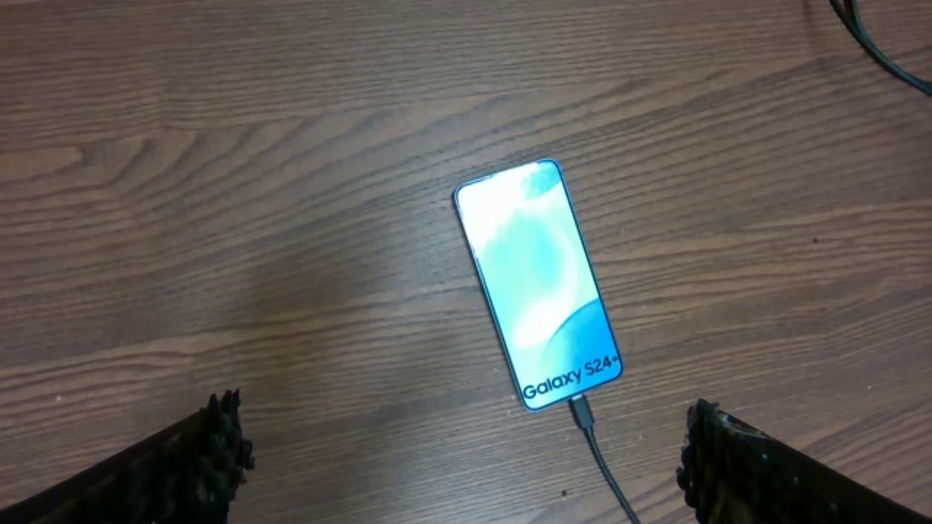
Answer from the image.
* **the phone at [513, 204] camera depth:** 31.5 centimetres.
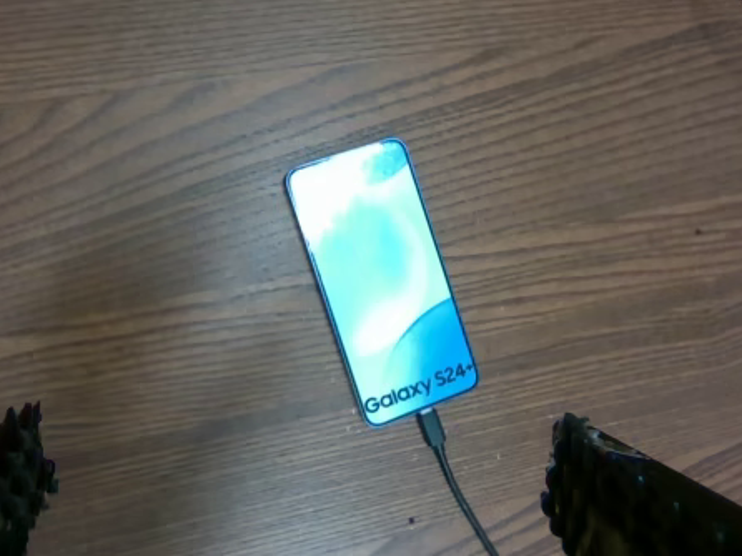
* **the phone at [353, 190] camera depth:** 31.6 centimetres.
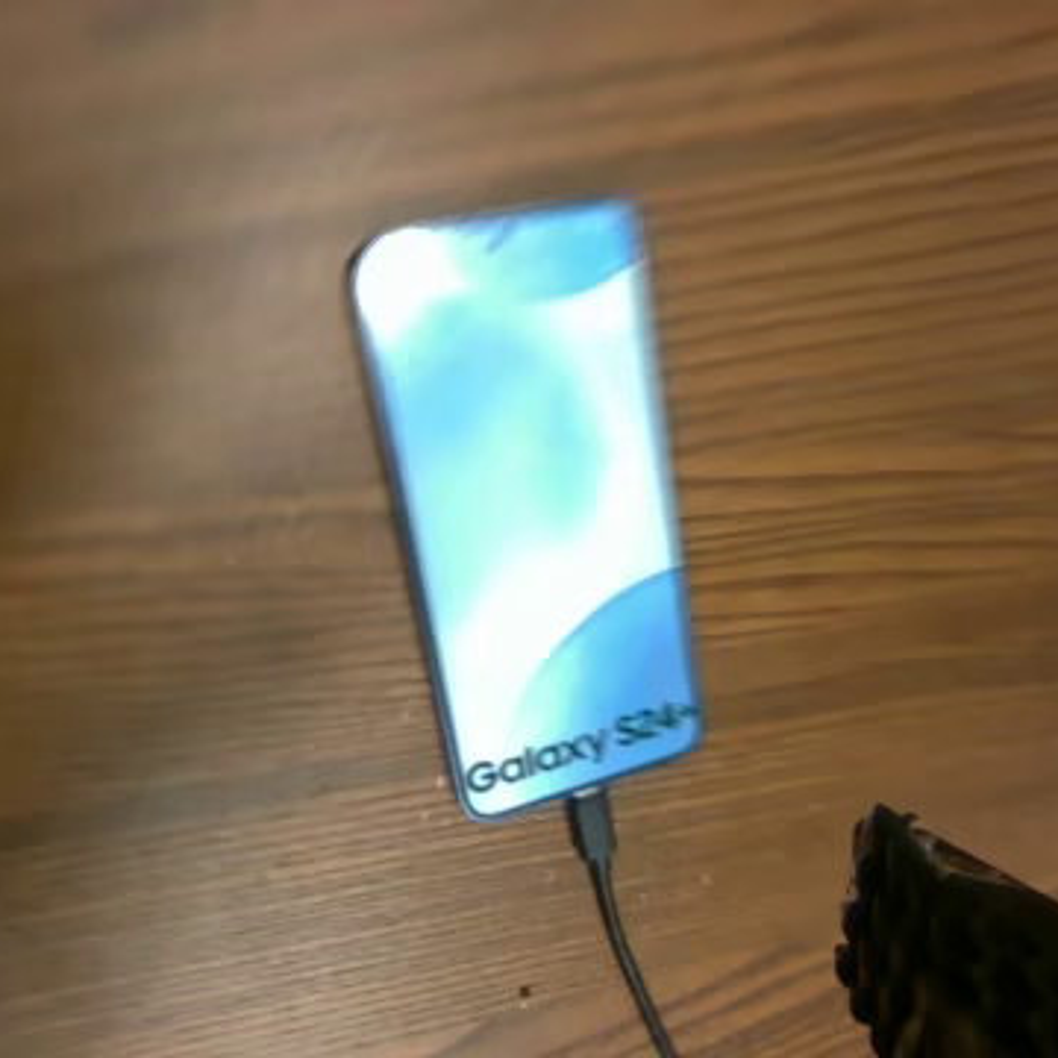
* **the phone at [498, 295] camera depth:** 23.9 centimetres.
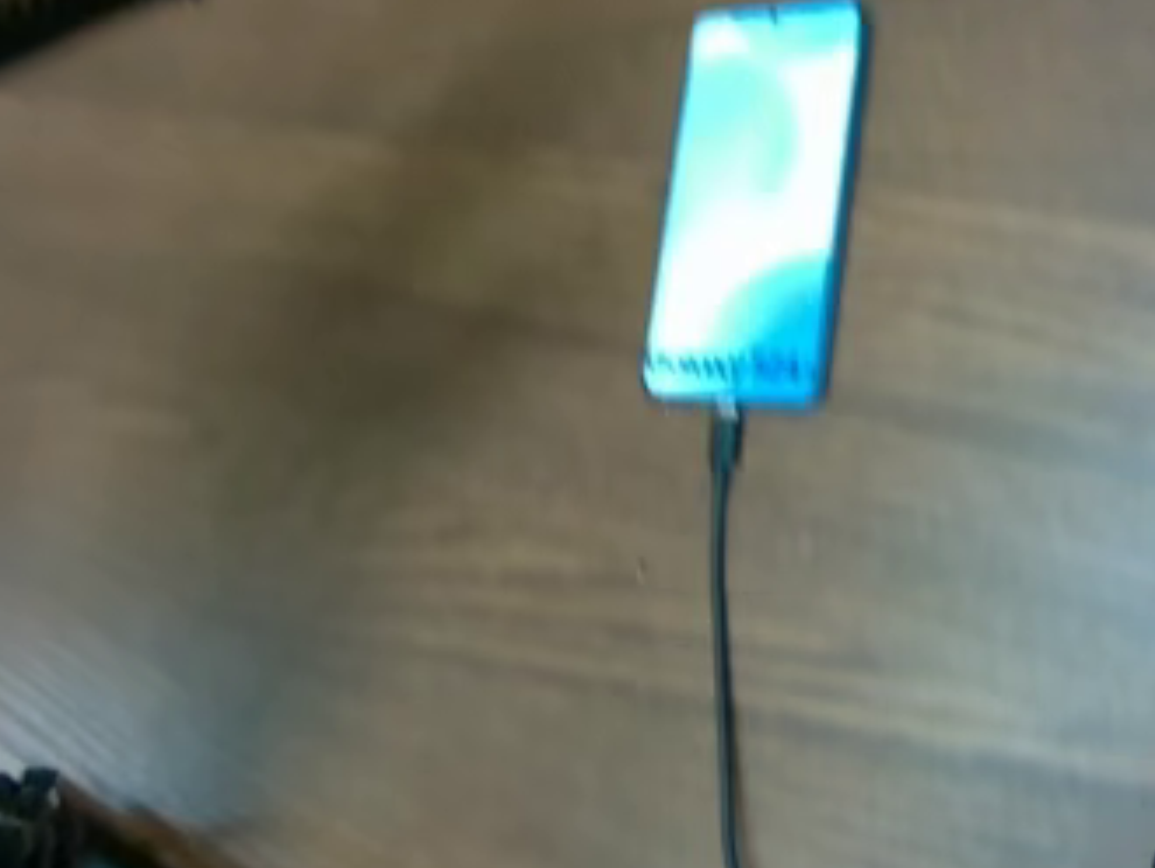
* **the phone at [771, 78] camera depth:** 44.3 centimetres.
